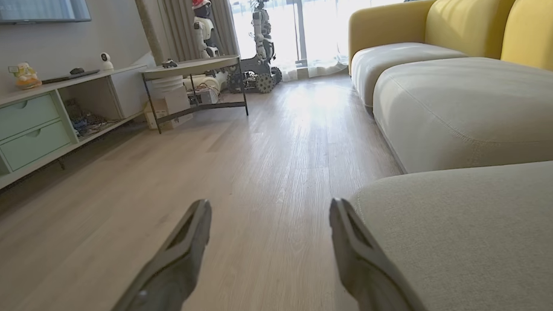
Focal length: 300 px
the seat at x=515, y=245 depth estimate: 0.315 meters.
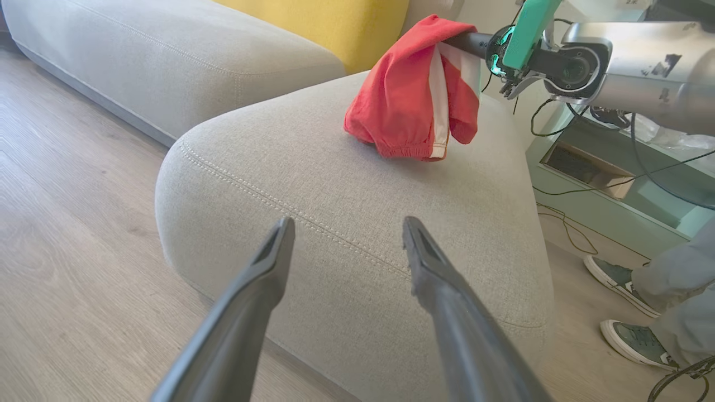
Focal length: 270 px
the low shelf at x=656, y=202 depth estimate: 1.128 meters.
